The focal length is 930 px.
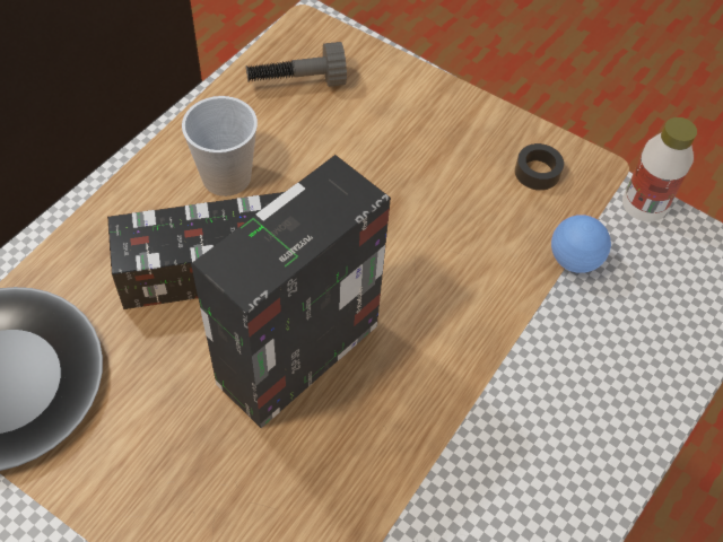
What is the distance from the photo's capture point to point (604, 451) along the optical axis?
83.2 centimetres

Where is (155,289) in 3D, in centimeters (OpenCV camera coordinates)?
(-19.5, 1.8, 87.3)

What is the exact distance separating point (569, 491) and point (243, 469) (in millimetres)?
284

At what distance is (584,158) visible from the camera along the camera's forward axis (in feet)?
3.34

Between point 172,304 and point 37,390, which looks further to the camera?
point 172,304

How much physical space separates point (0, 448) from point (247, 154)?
1.179ft

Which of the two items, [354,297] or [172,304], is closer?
[354,297]

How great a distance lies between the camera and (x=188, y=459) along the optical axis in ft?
2.66

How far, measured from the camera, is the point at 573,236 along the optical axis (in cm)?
89.5

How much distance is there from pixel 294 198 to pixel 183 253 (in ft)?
0.59

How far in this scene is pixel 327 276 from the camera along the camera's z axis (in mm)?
726

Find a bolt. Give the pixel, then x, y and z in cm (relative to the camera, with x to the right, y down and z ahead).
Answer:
(306,67), at (-6.1, -22.7, 103.5)

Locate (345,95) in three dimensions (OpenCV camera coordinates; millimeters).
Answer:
(-19, -199, 1056)

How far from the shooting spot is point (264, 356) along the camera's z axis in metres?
0.73

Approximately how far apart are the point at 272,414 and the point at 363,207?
226 millimetres

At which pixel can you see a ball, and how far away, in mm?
[581, 244], 892 mm

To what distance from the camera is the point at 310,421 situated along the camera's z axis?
83.5 centimetres

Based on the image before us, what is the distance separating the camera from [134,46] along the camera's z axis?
4.246 feet

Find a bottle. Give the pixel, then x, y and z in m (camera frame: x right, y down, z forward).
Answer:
(660,171), at (0.289, -0.097, 0.909)

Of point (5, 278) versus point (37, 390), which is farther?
point (5, 278)
